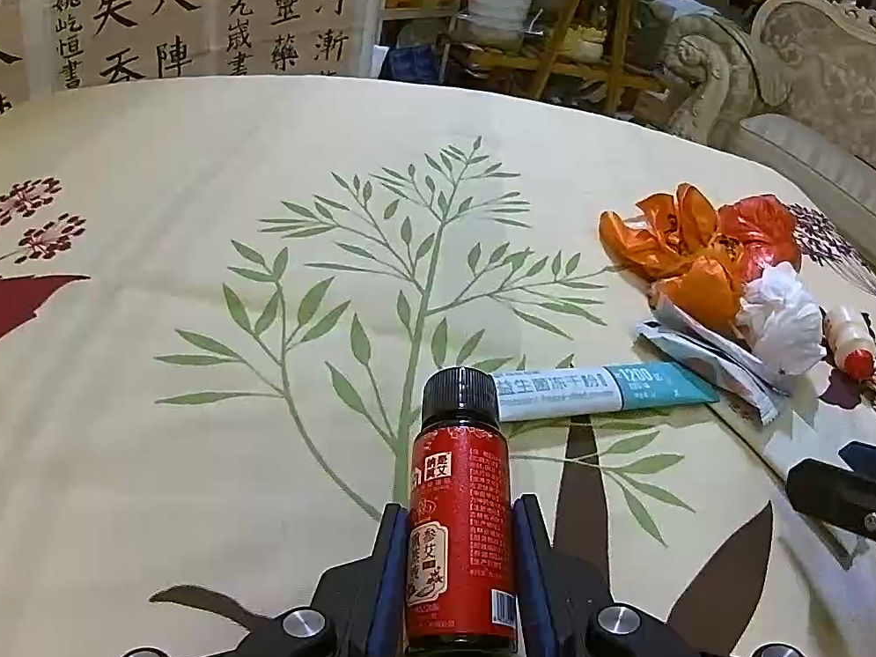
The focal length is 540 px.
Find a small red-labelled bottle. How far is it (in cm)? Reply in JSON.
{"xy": [460, 608], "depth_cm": 9.7}
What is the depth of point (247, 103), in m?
0.330
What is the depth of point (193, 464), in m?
0.143
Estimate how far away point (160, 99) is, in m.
0.327
